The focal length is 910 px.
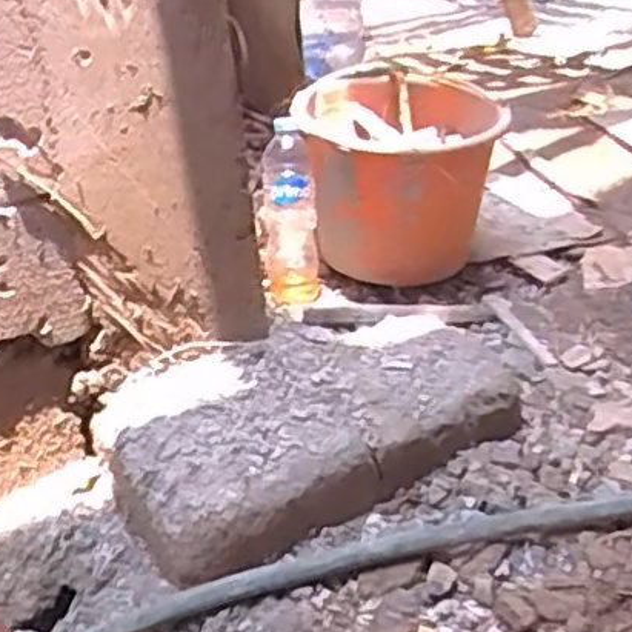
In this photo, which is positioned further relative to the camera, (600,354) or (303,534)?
(600,354)

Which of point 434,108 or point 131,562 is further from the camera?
point 434,108

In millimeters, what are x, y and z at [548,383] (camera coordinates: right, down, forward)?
(269, 78, 1062)

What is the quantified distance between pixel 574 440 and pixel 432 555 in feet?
0.72

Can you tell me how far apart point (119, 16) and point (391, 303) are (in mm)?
511

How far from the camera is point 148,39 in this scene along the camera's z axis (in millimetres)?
893

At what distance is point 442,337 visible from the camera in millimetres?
1075

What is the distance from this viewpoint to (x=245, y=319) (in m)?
1.04

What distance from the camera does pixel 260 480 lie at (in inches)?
34.36

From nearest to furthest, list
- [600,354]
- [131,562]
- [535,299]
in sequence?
[131,562] < [600,354] < [535,299]

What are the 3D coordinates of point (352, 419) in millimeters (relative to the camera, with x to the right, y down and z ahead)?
(37, 103, 926)

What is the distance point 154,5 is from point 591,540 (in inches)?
26.19

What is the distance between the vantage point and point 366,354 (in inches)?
40.33

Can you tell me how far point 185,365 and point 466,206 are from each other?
40.9cm

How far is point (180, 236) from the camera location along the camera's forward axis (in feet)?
3.19

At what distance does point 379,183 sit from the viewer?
45.91 inches

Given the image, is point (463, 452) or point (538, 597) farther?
point (463, 452)

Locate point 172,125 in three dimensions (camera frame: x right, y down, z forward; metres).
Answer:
(-0.153, -0.204, 0.967)

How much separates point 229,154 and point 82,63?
0.613ft

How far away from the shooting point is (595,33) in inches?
103.53

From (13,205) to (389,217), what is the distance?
52.2 centimetres

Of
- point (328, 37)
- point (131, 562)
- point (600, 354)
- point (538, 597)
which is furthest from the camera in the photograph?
point (328, 37)

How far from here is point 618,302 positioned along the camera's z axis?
123.8cm
